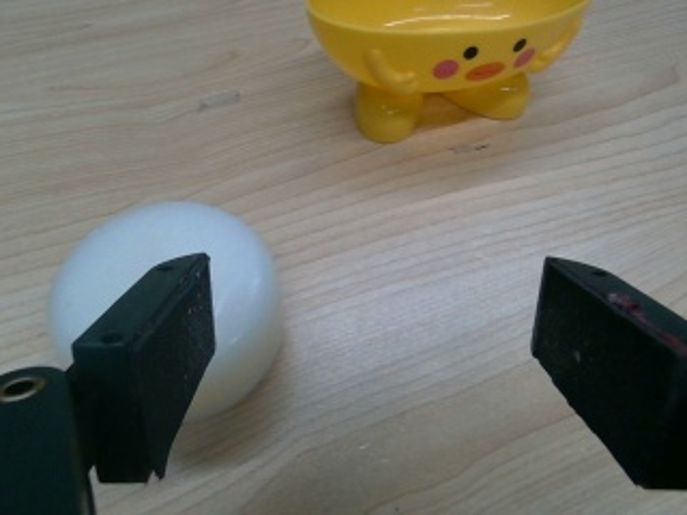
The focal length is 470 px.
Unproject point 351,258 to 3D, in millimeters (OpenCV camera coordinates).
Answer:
(3, 0, 181)

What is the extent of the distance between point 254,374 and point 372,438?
1.66 inches

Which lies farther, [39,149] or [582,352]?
[39,149]

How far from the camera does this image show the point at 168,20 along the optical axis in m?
0.275

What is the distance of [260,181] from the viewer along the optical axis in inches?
7.95

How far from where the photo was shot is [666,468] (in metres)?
0.068

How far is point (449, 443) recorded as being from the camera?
14.3 centimetres

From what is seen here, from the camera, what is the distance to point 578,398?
3.32 inches

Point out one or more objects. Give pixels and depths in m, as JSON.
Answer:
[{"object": "white ball", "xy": [241, 305], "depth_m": 0.127}, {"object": "bowl", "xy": [447, 52], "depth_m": 0.176}]

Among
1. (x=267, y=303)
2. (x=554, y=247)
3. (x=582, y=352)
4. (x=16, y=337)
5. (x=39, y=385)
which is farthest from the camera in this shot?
(x=554, y=247)

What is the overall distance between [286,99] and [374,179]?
69 millimetres

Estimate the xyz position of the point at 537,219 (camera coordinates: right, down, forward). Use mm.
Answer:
(80, -16, 196)

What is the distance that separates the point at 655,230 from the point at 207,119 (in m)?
0.205

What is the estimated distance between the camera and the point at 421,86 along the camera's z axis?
191 mm

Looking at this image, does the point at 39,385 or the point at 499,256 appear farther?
the point at 499,256

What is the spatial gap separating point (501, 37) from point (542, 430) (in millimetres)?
139

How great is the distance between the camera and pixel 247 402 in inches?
5.80

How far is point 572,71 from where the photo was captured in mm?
257
